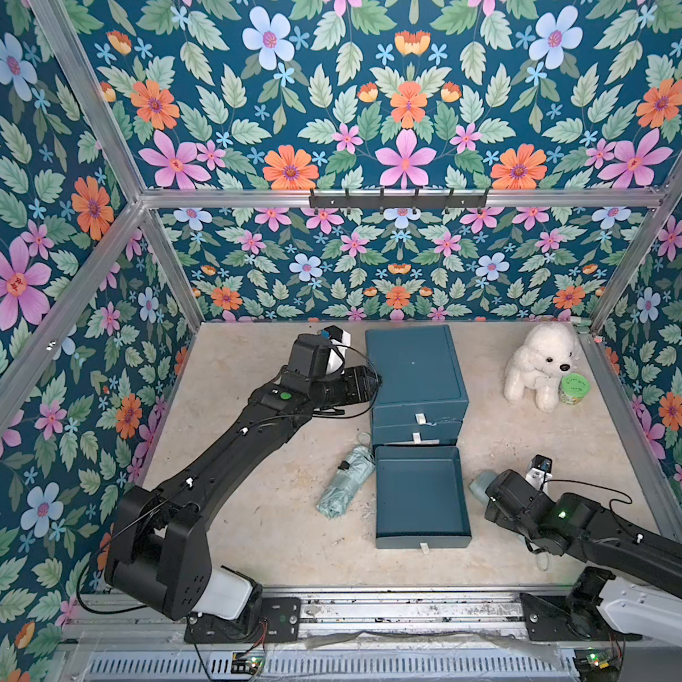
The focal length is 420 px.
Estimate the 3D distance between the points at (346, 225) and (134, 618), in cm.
92.6
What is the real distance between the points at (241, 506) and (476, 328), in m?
0.784
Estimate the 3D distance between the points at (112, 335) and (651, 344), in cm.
125.3
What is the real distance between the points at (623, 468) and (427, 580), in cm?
51.7
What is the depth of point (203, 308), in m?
1.229
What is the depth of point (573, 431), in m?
1.000
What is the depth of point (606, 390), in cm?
111.5
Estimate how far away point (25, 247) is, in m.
0.673
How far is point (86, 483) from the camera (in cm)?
81.6
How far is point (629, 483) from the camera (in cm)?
92.3
